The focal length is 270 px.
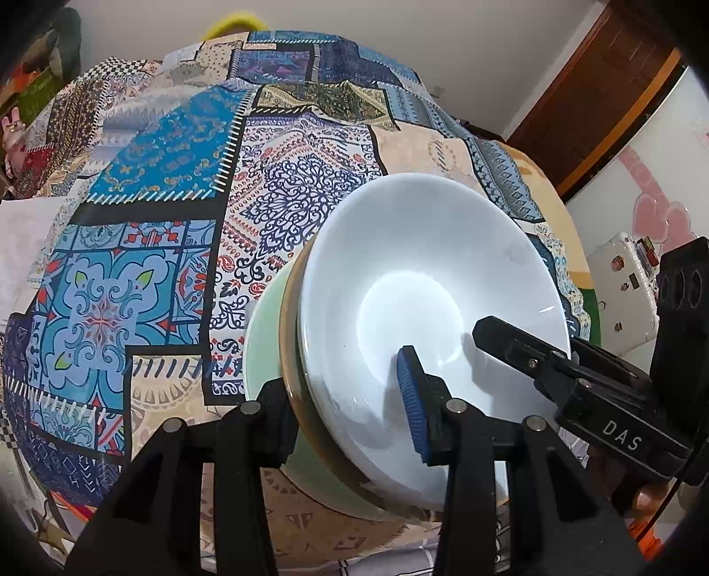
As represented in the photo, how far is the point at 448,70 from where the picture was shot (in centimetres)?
122.9

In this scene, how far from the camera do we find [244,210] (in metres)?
0.21

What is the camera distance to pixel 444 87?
4.446 feet

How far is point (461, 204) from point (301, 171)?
0.531ft

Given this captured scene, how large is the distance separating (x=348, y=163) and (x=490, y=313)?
20.7 cm

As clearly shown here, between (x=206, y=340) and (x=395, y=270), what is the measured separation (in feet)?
0.42

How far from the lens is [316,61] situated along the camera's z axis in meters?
0.44

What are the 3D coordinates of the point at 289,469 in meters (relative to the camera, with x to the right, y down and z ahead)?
(-0.031, 0.087, 0.105)

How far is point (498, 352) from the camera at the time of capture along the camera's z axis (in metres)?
0.12

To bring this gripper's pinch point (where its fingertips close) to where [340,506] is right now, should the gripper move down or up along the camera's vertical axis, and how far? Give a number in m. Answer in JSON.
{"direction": "down", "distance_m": 0.073}

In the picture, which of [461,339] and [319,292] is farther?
[461,339]

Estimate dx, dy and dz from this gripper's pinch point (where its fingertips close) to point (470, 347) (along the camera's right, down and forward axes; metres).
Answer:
(0.067, 0.000, 0.014)

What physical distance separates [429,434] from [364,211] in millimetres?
88

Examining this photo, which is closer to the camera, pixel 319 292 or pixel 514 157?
pixel 319 292

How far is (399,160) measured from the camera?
0.964 feet

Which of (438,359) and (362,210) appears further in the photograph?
(438,359)

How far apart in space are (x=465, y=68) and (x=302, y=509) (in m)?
2.01

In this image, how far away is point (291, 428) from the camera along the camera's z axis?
2.92 inches

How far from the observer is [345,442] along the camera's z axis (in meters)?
0.07

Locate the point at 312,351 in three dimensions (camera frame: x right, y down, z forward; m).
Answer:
(-0.013, 0.020, 0.080)

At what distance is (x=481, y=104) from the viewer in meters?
1.52

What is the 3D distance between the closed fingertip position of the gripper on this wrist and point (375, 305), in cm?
2.7

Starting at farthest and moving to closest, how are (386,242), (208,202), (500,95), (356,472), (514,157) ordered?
(500,95)
(514,157)
(208,202)
(386,242)
(356,472)

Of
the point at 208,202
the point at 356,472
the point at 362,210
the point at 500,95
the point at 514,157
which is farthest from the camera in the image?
the point at 500,95

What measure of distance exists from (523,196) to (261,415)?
1.378 feet

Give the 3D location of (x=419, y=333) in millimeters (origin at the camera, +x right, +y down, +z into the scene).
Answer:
(34, 25, 137)

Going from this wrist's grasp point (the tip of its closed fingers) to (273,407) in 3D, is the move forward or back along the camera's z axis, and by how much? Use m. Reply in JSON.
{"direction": "back", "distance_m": 0.052}
